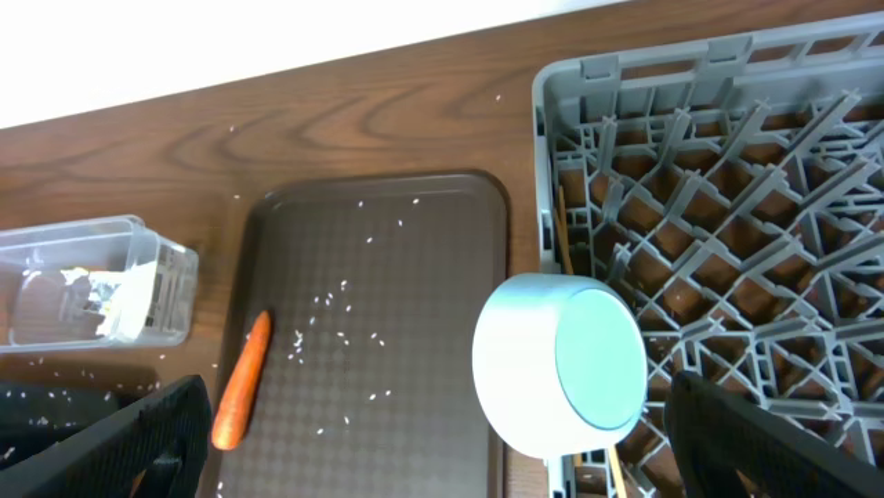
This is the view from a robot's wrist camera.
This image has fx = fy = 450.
**Question:** What's the fingertip-to-target distance if the target is the carrot near (235, 410)? Tell me briefly.
**Answer:** roughly 41.6 cm

